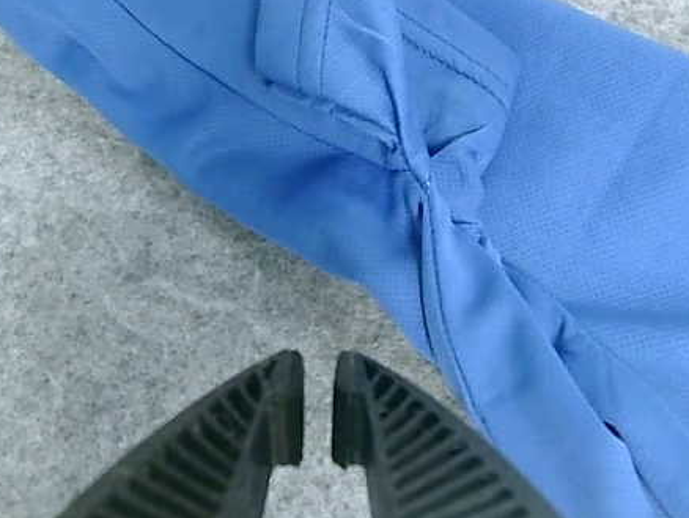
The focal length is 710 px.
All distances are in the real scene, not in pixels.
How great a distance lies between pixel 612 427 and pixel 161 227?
0.131 m

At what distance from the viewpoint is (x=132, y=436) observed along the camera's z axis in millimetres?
193

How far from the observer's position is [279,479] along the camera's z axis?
0.188m

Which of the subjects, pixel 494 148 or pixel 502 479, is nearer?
pixel 502 479

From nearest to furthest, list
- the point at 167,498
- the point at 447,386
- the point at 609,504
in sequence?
the point at 167,498
the point at 609,504
the point at 447,386

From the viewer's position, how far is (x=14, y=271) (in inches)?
8.13

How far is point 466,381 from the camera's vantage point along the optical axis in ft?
0.533

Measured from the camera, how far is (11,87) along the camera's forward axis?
220 mm

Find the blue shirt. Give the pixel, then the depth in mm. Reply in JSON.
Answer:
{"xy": [584, 218], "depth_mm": 190}

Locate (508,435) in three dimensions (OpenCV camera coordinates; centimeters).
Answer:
(3.7, 4.0, 16.1)

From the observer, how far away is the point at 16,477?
0.635ft

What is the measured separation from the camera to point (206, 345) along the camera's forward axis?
0.197 metres

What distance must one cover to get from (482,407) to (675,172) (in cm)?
8.5

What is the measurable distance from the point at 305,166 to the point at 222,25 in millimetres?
45

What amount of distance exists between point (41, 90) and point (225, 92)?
0.220ft

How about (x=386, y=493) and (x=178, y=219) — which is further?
(x=178, y=219)

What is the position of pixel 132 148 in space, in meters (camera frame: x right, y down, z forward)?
(-0.062, -0.032, 0.212)

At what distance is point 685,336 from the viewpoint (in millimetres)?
178
